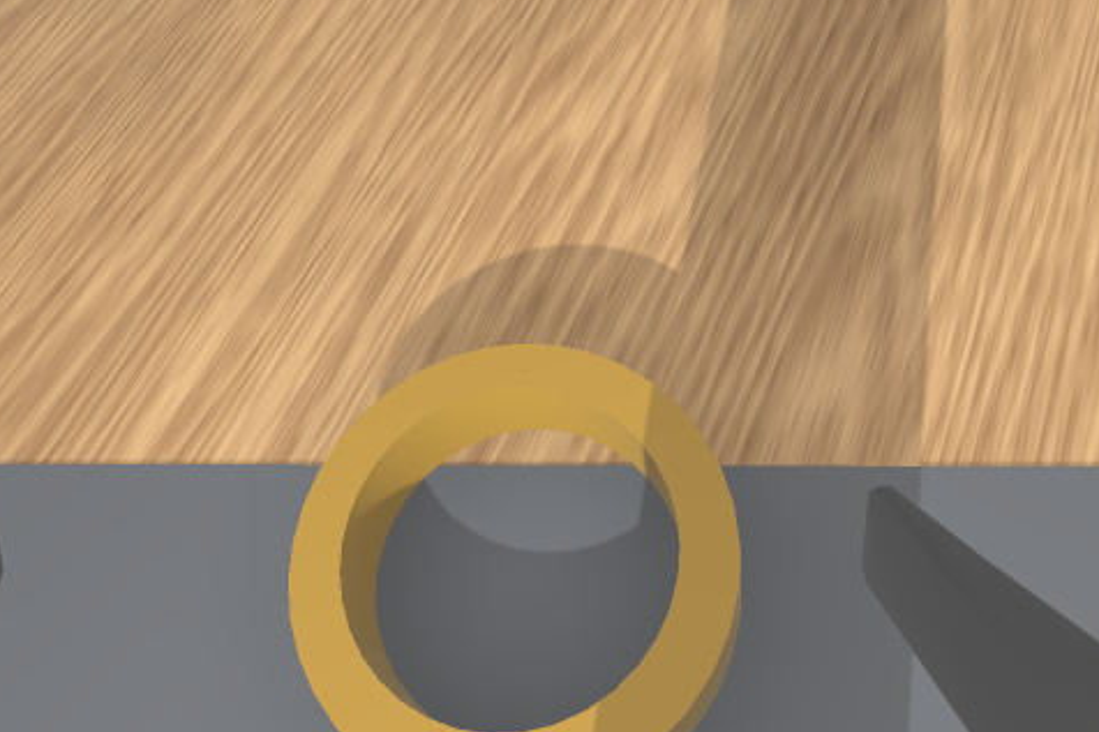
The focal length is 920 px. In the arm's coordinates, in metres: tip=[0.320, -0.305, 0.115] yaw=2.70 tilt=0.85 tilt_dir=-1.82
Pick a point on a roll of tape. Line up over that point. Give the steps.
Roll of tape: at (370, 509)
Going straight down, the gripper lands at: (579, 701)
Offset right in the picture ≈ -0.046 m
Offset up in the picture ≈ 0.042 m
Picture right, in the arm's axes = (cos(yaw), sin(yaw)) = (cos(2.70), sin(2.70)) = (-0.904, 0.427)
Picture up, in the arm's axes = (-sin(yaw), cos(yaw)) = (-0.427, -0.904)
Move = offset right × picture right + offset up × picture up = -0.046 × (-0.904, 0.427) + 0.042 × (-0.427, -0.904) = (0.024, -0.058) m
New position = tip + move = (0.320, -0.305) + (0.024, -0.058) = (0.344, -0.363) m
Length of the move = √(0.024² + (-0.058)²) = 0.063 m
Lined up before the move (within 0.02 m)? 0.063 ≥ 0.02, so no
